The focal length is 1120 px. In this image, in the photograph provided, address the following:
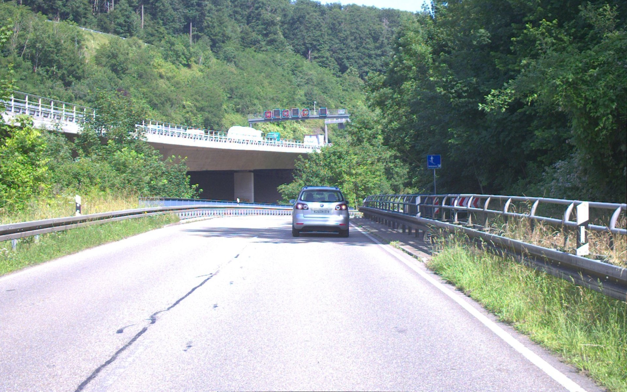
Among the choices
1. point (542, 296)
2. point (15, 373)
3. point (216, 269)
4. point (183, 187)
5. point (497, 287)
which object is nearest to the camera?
point (15, 373)

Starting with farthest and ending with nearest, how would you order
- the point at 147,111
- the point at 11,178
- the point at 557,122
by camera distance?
the point at 147,111 → the point at 11,178 → the point at 557,122

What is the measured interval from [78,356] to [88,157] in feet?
151

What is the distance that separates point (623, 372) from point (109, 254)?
56.2ft

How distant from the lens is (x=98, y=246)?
26.7m

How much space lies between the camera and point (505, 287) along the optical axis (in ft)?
47.5

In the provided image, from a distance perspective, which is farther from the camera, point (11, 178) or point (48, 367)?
point (11, 178)

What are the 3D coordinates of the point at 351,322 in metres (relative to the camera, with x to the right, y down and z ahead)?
(0.45, 1.46, 12.61)

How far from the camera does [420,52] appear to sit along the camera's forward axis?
242 ft

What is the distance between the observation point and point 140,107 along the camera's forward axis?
5766 centimetres

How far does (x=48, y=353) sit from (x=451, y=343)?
386 cm

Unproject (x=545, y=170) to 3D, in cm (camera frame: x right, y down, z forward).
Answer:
(719, -66, 3430)

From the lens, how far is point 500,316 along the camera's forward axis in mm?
13198

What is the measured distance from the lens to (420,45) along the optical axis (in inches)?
2916

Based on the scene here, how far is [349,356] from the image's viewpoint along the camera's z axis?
10.1 metres

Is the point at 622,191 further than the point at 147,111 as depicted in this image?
No

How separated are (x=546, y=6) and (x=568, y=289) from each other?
20699 millimetres

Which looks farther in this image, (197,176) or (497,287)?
(197,176)

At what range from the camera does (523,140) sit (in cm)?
3450

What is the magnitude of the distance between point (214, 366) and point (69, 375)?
48.7 inches

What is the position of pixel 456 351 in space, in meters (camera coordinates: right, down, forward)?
(1.35, 1.48, 10.41)

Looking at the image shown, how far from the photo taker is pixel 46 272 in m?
19.5

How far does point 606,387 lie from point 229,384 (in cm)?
289
